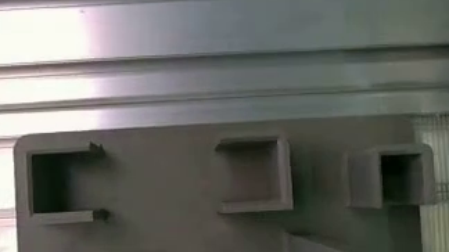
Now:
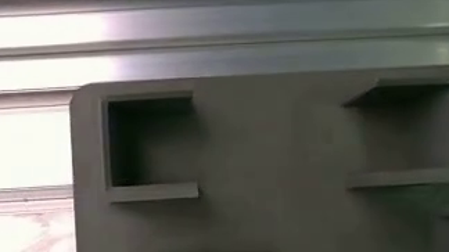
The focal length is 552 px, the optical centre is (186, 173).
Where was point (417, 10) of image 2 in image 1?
[276, 76]
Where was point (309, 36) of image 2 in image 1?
[194, 97]
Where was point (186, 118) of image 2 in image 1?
[99, 160]
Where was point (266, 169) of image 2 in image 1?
[158, 197]
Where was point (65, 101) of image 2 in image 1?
[11, 146]
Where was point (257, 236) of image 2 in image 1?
[150, 246]
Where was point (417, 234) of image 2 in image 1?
[270, 245]
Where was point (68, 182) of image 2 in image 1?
[12, 206]
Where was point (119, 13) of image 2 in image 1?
[52, 80]
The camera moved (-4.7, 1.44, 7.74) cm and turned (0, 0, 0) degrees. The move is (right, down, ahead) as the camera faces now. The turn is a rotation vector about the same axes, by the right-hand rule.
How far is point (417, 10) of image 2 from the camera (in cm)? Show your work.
Same point in image 1: (276, 76)
Lens distortion: small
Corrected for the turn = (276, 76) rotated by (0, 0, 0) degrees = (276, 76)
Disparity in x = 276 - 417 = -141 px
Pixels from centre = 276 - 186 = 90 px
Depth = (focal length × move right - pixels from centre × move ahead) / disparity = (552 × (-4.7) - 90 × 7.74) / (-141) = (-2594.4 - 696.6) / (-141) = -3291 / (-141) = 23.3 cm
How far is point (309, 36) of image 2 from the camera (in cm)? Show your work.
Same point in image 1: (194, 97)
Lens distortion: small
Corrected for the turn = (194, 97) rotated by (0, 0, 0) degrees = (194, 97)
Disparity in x = 194 - 309 = -115 px
Pixels from centre = 194 - 186 = 8 px
Depth = (focal length × move right - pixels from centre × move ahead) / disparity = (552 × (-4.7) - 8 × 7.74) / (-115) = (-2594.4 - 61.92) / (-115) = -2656.32 / (-115) = 23.1 cm
